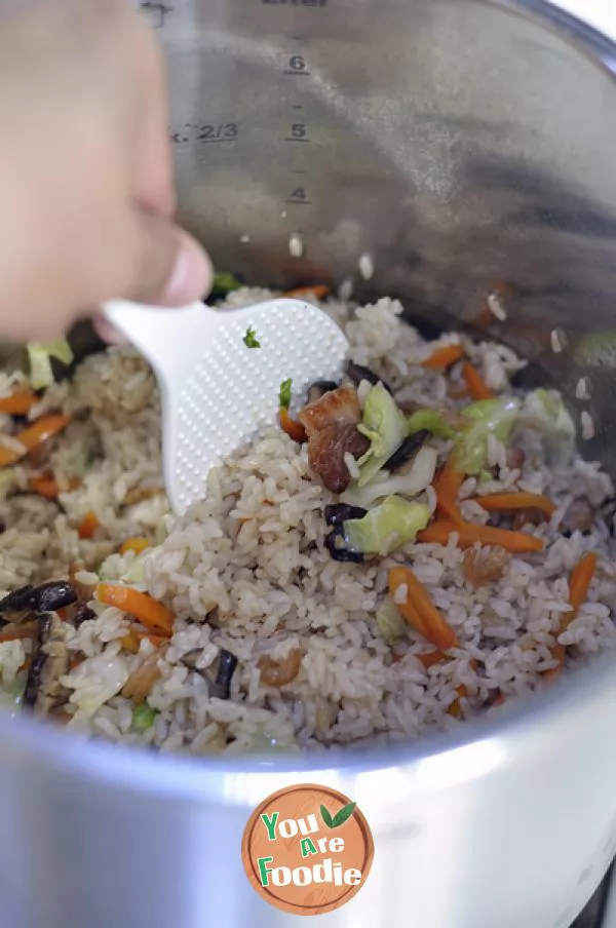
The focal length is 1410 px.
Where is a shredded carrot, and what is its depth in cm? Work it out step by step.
Location: (575, 603)
Edge pixels: (550, 679), (590, 551)
Span in the image = √((590 - 550)² + (679 - 551)²) = 134 px
Actual span ≈ 4.1 cm
Distance = focal length × actual span / span in the image = 1410 × 4.1 / 134 = 43.1 cm
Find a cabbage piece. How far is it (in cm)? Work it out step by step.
Location: (380, 431)
Edge pixels: (363, 486), (385, 388)
Span in the image = √((385 - 363)² + (486 - 388)²) = 100 px
Actual span ≈ 3.2 cm
Distance = focal length × actual span / span in the image = 1410 × 3.2 / 100 = 45.1 cm
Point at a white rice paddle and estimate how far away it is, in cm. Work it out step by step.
Location: (225, 375)
Edge pixels: (163, 416), (321, 311)
Span in the image = √((321 - 163)² + (416 - 311)²) = 190 px
Actual span ≈ 6.1 cm
Distance = focal length × actual span / span in the image = 1410 × 6.1 / 190 = 45.3 cm
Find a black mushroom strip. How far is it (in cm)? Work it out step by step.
Location: (47, 666)
Edge pixels: (39, 714), (55, 615)
Span in the image = √((55 - 39)² + (714 - 615)²) = 100 px
Actual span ≈ 2.9 cm
Distance = focal length × actual span / span in the image = 1410 × 2.9 / 100 = 40.9 cm
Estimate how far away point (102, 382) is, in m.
0.49
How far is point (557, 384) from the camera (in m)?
0.48
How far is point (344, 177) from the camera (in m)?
0.48
